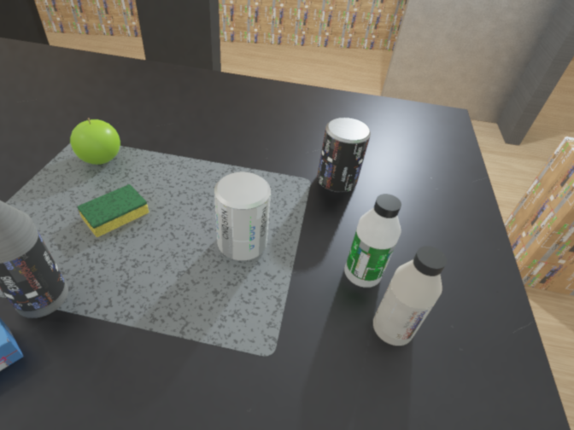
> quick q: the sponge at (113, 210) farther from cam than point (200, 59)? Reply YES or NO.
NO
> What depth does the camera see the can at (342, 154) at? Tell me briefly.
Somewhere near 61.6 cm.
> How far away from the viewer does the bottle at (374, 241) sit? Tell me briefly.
About 46.9 cm from the camera.
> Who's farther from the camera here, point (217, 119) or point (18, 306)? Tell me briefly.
Point (217, 119) is the farther one.
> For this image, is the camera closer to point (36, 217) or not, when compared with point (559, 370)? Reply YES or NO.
YES
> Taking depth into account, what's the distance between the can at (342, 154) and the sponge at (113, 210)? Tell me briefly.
Around 36.8 cm.
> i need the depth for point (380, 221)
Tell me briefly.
Looks like 45.9 cm.
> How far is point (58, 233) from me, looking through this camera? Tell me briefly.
55.1 cm or so.
